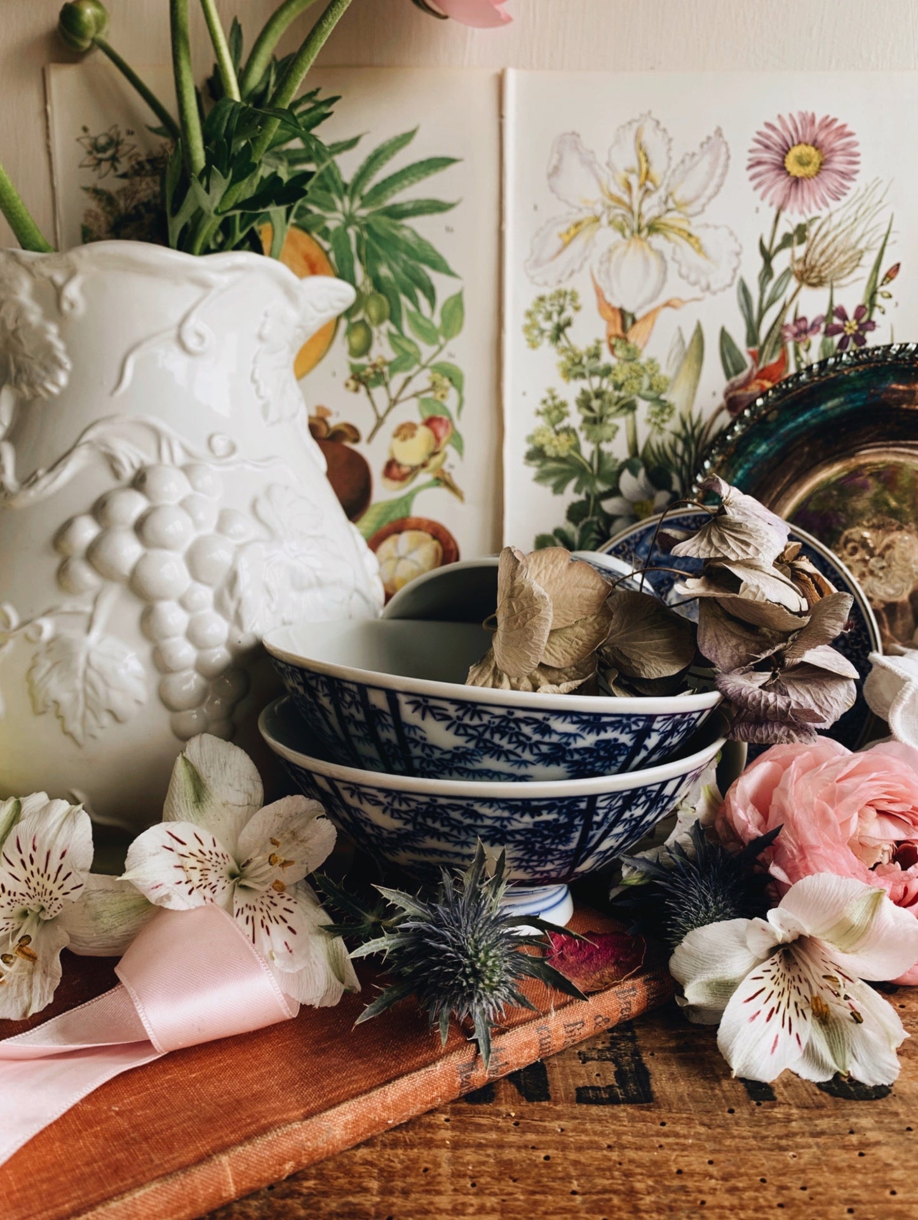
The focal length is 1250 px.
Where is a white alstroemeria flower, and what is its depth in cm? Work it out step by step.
Position in the image: (244, 865)
Edge pixels: (173, 768), (342, 992)
Apparent size = √((342 − 173)² + (992 − 768)²) = 281 px
Real size ≈ 7.7 cm
Depth = focal length × real size ÷ apparent size = 1250 × 7.7 ÷ 281 = 34.3 cm
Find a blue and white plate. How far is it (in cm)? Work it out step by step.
Position in the image: (810, 550)
Edge pixels: (638, 524), (870, 667)
Apparent size = √((870 − 638)² + (667 − 524)²) = 273 px
Real size ≈ 9.8 cm
Depth = focal length × real size ÷ apparent size = 1250 × 9.8 ÷ 273 = 44.9 cm
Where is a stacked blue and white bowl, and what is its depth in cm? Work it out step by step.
Position in the image: (472, 744)
Edge pixels: (286, 686), (670, 806)
Apparent size = √((670 − 286)² + (806 − 686)²) = 402 px
Real size ≈ 10.7 cm
Depth = focal length × real size ÷ apparent size = 1250 × 10.7 ÷ 402 = 33.3 cm
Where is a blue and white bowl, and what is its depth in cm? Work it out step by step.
Position in the image: (490, 810)
Edge pixels: (299, 788), (666, 814)
Apparent size = √((666 − 299)² + (814 − 788)²) = 368 px
Real size ≈ 9.8 cm
Depth = focal length × real size ÷ apparent size = 1250 × 9.8 ÷ 368 = 33.3 cm
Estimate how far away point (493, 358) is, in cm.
48.1
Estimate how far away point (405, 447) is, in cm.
48.4
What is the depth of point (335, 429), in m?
0.483
